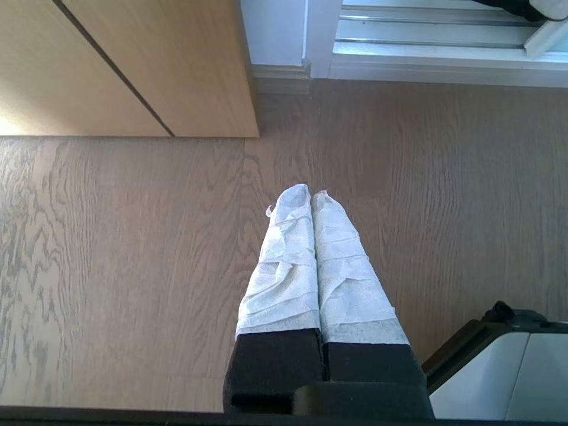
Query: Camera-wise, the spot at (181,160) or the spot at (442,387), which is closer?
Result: The spot at (442,387).
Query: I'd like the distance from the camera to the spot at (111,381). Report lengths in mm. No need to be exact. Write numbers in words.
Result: Six hundred sixty-one millimetres.
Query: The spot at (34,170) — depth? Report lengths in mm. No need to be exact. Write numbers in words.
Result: Seven hundred five millimetres.
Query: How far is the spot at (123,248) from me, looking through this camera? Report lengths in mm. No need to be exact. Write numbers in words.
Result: Six hundred ninety-one millimetres.
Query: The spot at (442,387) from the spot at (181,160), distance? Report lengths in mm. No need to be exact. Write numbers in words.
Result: Five hundred fifty millimetres.
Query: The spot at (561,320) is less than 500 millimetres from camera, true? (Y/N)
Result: N.
